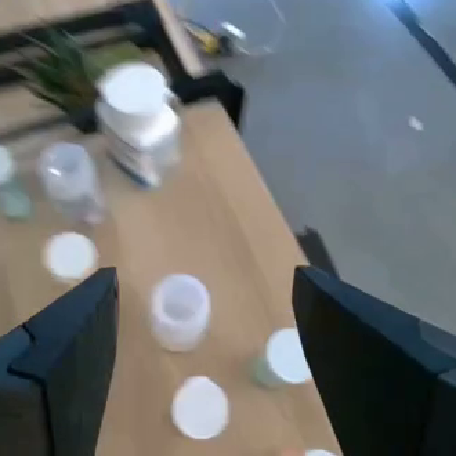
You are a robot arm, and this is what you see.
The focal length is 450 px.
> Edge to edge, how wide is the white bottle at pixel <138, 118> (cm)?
5
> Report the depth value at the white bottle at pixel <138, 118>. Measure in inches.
11
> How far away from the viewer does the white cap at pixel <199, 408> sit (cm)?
21
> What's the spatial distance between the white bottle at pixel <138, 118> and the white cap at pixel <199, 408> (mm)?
164
